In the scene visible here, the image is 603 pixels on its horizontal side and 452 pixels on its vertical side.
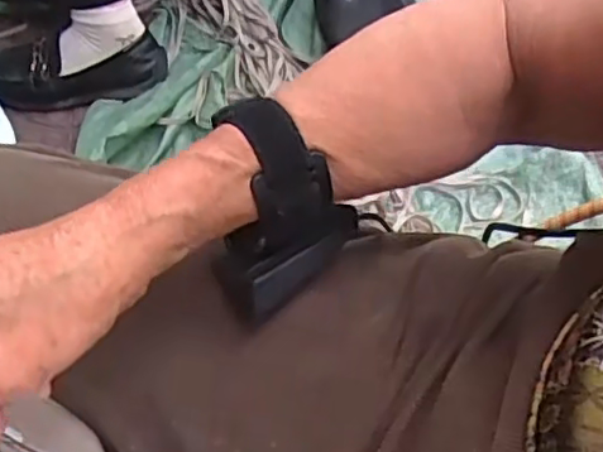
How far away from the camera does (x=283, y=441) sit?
380 millimetres

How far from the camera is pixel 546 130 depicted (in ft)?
1.19

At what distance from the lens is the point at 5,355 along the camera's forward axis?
274 mm

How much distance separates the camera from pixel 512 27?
32.1 cm

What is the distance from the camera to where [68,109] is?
997mm

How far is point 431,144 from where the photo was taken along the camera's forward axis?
33.6cm

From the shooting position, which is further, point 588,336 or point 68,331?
point 68,331

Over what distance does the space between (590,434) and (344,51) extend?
0.579ft

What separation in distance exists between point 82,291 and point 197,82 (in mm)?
716

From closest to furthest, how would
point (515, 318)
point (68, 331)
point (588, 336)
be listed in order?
point (588, 336) → point (68, 331) → point (515, 318)

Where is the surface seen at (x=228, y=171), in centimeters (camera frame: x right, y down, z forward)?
(-3.0, -2.3, 30.6)

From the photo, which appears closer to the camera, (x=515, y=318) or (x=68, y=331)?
(x=68, y=331)

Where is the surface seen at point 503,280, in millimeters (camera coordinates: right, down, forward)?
(100, 26, 385)

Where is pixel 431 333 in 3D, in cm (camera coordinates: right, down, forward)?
(6.2, 5.1, 37.4)

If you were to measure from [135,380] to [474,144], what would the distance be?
0.20 metres

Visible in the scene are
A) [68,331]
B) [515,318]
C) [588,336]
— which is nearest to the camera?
[588,336]

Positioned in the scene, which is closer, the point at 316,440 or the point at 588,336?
the point at 588,336

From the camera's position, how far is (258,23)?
1040 mm

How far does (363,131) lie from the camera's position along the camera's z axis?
0.33 metres

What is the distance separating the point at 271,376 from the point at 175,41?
0.77 m

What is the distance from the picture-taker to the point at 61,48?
961 mm

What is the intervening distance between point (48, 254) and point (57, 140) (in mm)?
736
